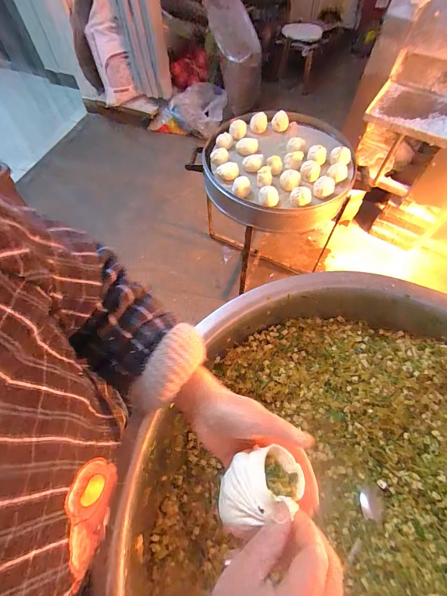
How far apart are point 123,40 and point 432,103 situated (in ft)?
5.470

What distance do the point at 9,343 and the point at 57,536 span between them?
0.120 metres

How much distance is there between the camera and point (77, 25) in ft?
5.484

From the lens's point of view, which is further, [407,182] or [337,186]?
[407,182]

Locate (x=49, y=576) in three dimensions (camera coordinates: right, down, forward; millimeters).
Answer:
(-98, 157, 160)

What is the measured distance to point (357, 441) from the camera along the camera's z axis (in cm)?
51.4

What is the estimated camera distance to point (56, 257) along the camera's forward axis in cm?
22.6

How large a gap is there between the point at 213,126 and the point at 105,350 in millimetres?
2143

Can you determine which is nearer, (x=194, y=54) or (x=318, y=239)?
(x=318, y=239)

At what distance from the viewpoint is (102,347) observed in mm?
282

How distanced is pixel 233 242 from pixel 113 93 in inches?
56.90

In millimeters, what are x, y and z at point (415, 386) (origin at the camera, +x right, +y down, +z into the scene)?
(337, 155, 499)

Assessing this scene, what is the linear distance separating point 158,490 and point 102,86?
242.5 cm

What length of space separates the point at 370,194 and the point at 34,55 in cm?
236.3

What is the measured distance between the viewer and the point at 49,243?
22.5cm

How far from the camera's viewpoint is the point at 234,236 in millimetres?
1528

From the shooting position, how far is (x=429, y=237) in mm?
1585

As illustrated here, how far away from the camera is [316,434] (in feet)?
1.738

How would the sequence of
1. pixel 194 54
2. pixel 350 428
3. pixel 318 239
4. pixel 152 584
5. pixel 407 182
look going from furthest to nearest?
1. pixel 194 54
2. pixel 318 239
3. pixel 407 182
4. pixel 350 428
5. pixel 152 584

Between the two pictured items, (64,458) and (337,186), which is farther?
(337,186)

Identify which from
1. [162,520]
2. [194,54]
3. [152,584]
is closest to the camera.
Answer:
[152,584]

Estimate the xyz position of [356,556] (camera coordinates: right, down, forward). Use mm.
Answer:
(210, 408, 448)

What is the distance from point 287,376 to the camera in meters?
0.532
